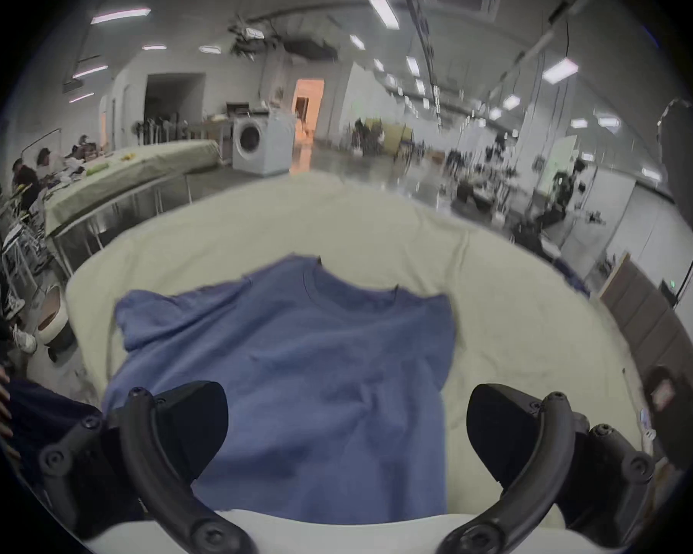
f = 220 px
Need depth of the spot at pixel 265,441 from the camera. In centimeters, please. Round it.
15 centimeters
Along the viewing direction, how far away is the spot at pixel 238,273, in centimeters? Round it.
33 centimeters
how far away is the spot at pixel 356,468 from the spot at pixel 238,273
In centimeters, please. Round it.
32 centimeters
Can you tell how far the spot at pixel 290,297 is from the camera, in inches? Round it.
12 inches
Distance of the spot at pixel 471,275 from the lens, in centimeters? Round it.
48 centimeters
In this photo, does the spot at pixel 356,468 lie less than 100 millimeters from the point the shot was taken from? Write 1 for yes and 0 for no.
0
